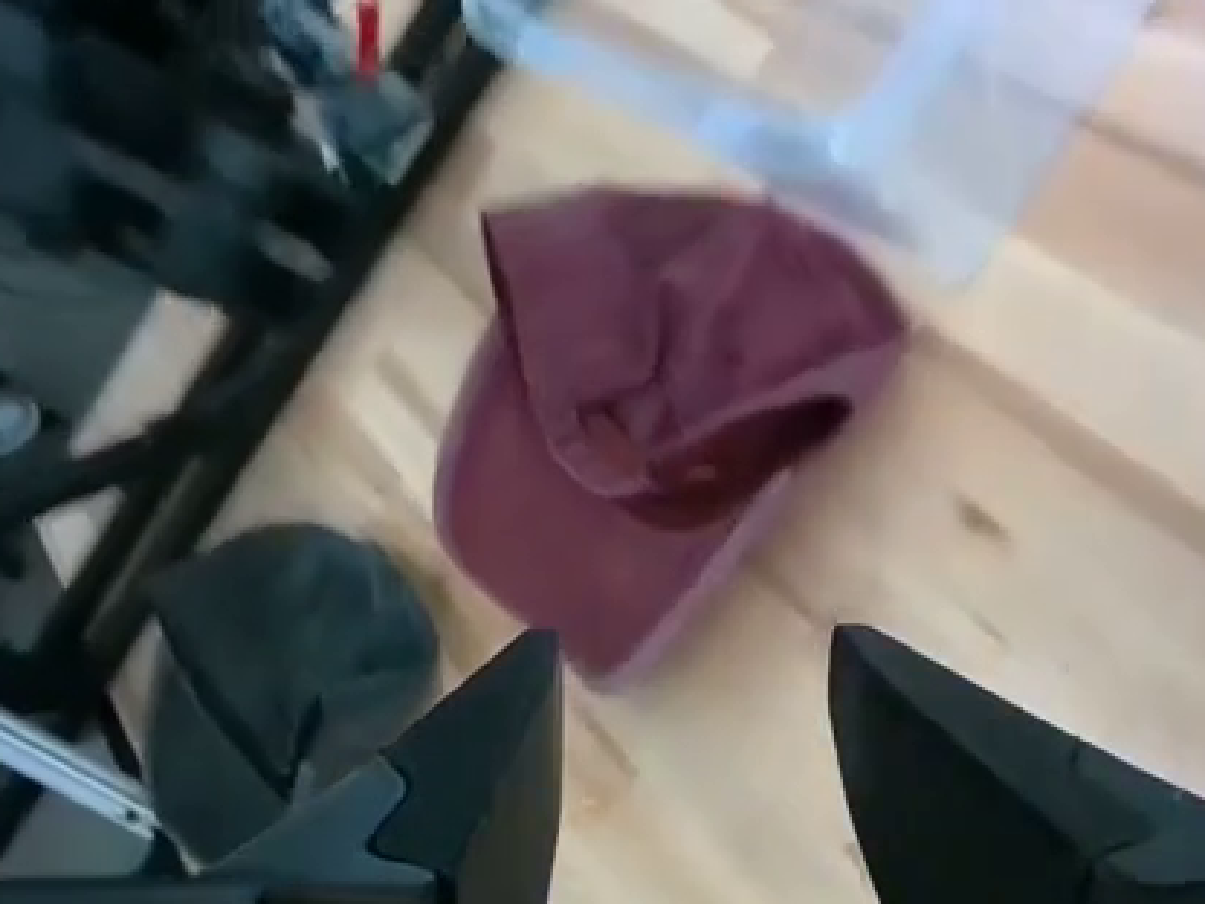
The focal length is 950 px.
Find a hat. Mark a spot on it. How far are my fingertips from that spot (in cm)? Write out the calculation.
Where the fingertips would meet: pixel (716, 679), depth ≈ 10.9 cm
Hat: pixel (696, 334), depth ≈ 40.5 cm
Ahead = object depth - fingertip depth = 40.5 - 10.9 = 29.6 cm
Right of the fingertips ≈ 2.0 cm
Down from the fingertips ≈ -9.8 cm
Distance = √(ahead² + right² + down²) = √(29.6² + 2.0² + (-9.8)²) = 31.2 cm
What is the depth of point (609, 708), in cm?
42.5
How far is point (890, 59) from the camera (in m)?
0.402
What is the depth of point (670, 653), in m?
0.413
